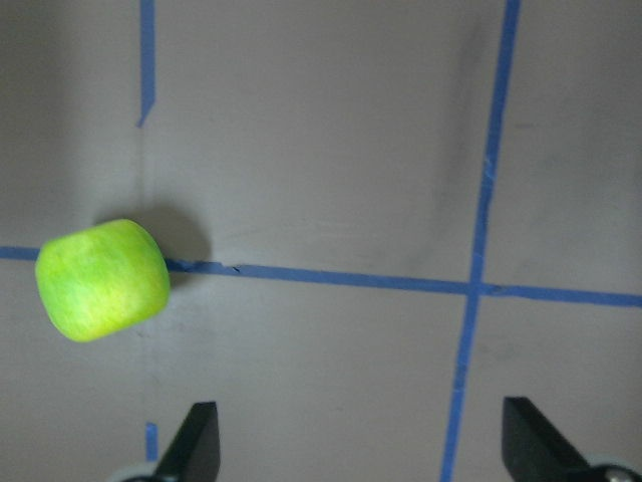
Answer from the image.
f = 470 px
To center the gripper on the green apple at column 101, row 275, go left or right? Left.
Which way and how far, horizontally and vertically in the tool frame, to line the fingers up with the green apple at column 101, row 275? 150 millimeters to the left; 21 millimeters up.
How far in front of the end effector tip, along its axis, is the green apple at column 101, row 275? 134 millimeters.
